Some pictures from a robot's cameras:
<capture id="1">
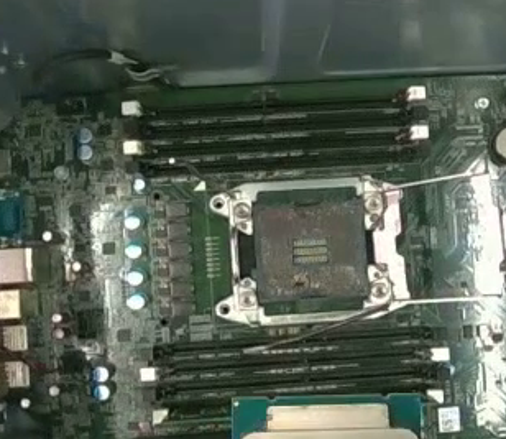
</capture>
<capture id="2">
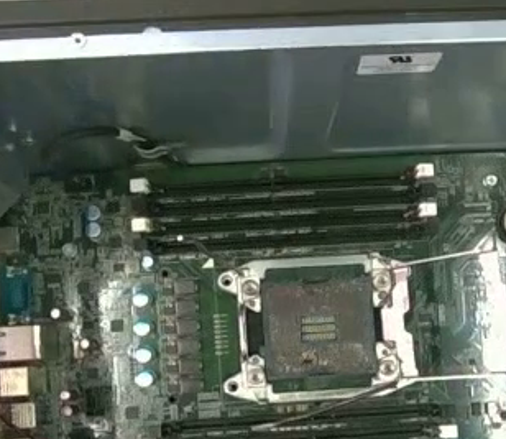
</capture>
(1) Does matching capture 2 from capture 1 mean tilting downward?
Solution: no
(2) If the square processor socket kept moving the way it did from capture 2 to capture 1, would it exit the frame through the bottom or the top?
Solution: the top
